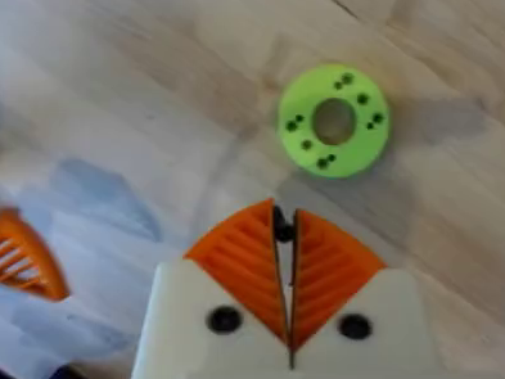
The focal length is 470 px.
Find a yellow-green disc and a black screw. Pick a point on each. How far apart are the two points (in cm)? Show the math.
Yellow-green disc: at (333, 81), depth ≈ 37.0 cm
Black screw: at (225, 319), depth ≈ 14.0 cm
Difference in the image plane ≈ 14.1 cm
Depth difference = 37.0 - 14.0 = 23.0 cm
Total distance = √(difference in the image plane² + depth difference²) = √(14.1² + 23.0²) = 27.0 cm
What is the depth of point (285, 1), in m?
0.378
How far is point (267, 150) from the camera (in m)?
0.400
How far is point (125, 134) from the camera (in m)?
0.399
